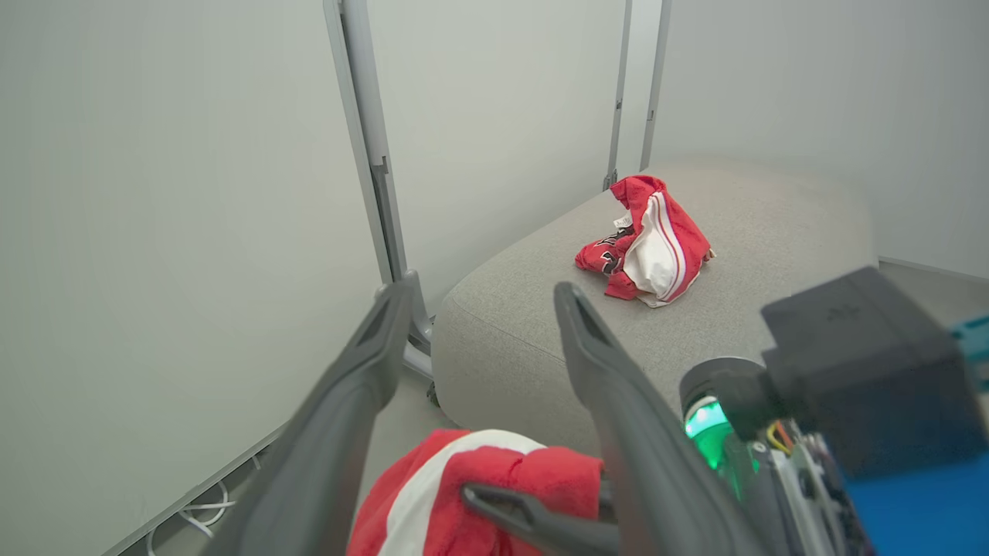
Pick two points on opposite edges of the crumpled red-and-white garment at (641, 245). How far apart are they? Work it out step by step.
Physical size ≈ 14.1 cm
Endpoints: (608, 280), (680, 206)
Apparent size = √((680 - 608)² + (280 - 206)²) = 103 px
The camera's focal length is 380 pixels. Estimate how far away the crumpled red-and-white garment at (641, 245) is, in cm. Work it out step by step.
Distance = focal length · physical size / apparent size = 380 · 14.1 / 103 = 52.0 cm
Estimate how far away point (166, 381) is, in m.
0.528
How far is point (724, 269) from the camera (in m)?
0.548
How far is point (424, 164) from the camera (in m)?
0.805
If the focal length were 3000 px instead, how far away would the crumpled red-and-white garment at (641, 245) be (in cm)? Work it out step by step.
Distance = focal length · physical size / apparent size = 3000 · 14.1 / 103 = 410.7 cm
